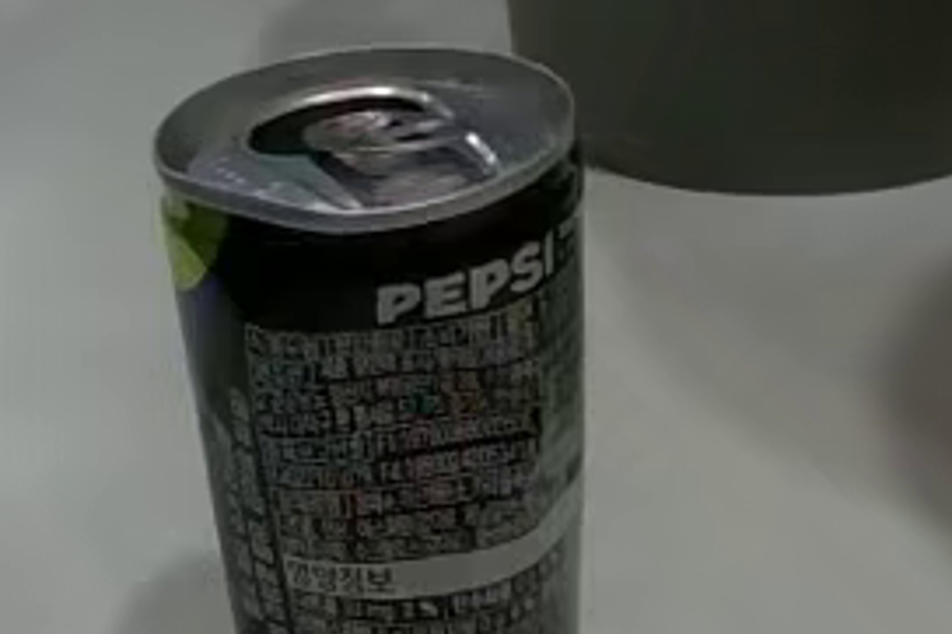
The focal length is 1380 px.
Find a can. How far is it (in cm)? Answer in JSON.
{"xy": [383, 317], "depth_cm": 15.5}
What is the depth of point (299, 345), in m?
0.159
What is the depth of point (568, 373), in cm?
17.4
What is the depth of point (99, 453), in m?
0.298
